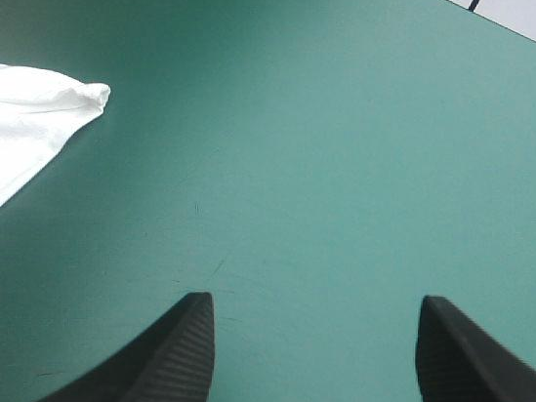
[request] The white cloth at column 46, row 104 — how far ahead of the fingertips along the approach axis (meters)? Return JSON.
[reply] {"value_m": 0.310}
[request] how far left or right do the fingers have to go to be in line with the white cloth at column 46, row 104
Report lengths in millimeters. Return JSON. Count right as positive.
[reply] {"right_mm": -227}
